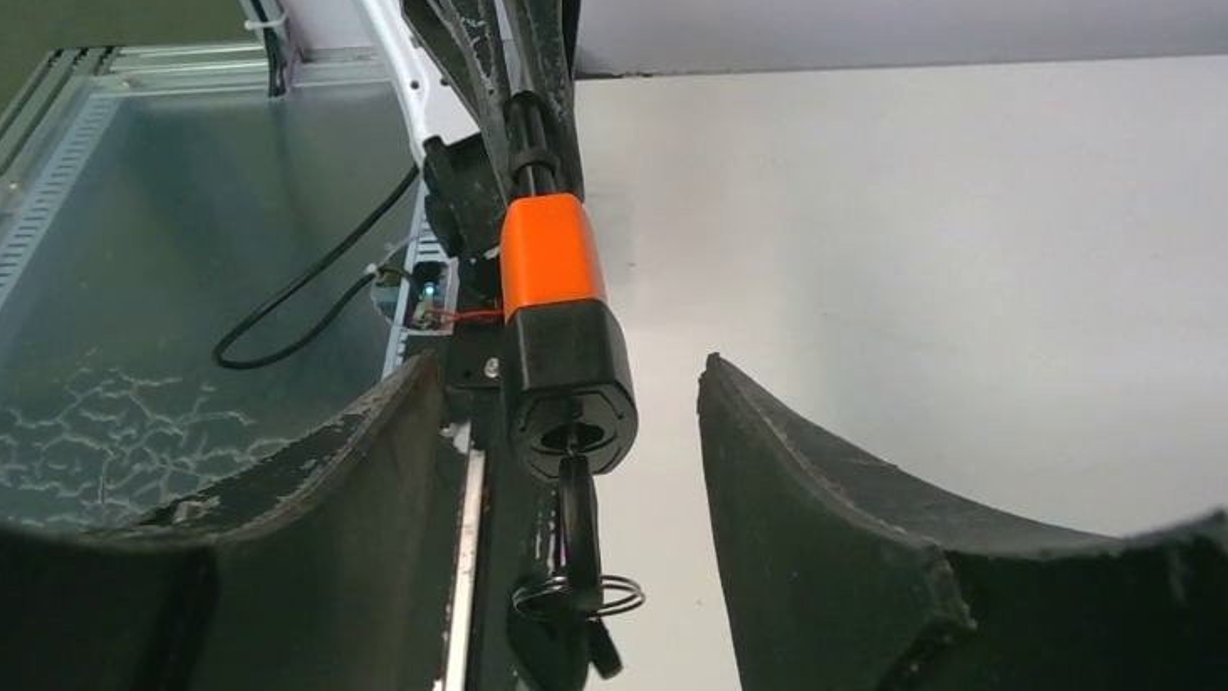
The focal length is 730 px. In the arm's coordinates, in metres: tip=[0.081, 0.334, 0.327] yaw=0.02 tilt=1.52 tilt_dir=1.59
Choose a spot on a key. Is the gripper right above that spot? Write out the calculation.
Key: pixel (579, 510)
Going straight down, the gripper lands at: (570, 370)
Offset right in the picture ~ 0.003 m
Offset up in the picture ~ -0.035 m
Picture right, in the arm's axes = (cos(yaw), sin(yaw)) = (cos(0.02), sin(0.02)) = (1.000, 0.020)
Picture up, in the arm's axes = (-sin(yaw), cos(yaw)) = (-0.020, 1.000)
Move = offset right * picture right + offset up * picture up = 0.003 * (1.000, 0.020) + (-0.035) * (-0.020, 1.000) = (0.004, -0.035) m
Goal = tip + move = (0.081, 0.334) + (0.004, -0.035) = (0.085, 0.299) m
Length of the move = sqrt(0.004**2 + (-0.035)**2) = 0.035 m
Lined up (within 0.02 m)? 0.035 >= 0.02, so no
